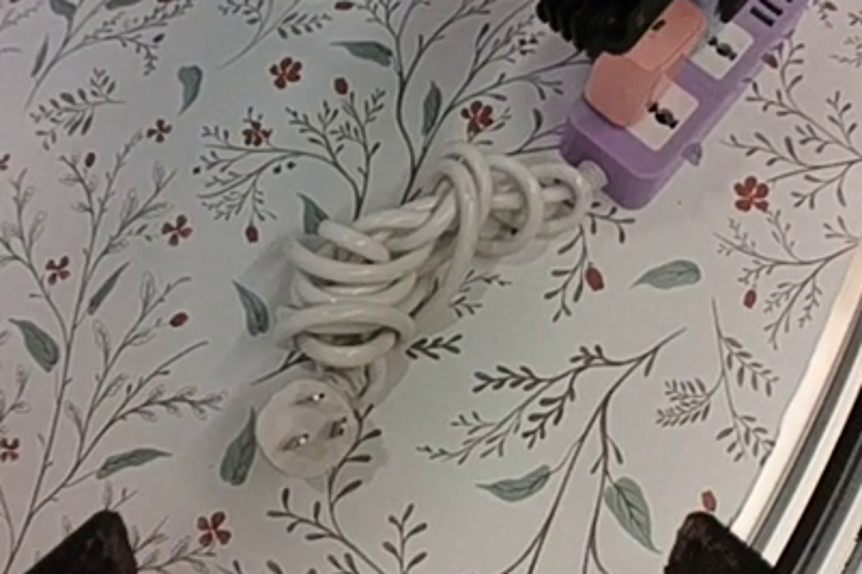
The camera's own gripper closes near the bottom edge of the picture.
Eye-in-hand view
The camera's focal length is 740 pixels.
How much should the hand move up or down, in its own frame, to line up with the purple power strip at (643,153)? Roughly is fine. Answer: 2 centimeters down.
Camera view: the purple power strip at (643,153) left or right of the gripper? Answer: Right.
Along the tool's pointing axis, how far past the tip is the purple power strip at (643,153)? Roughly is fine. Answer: Roughly 20 centimeters.
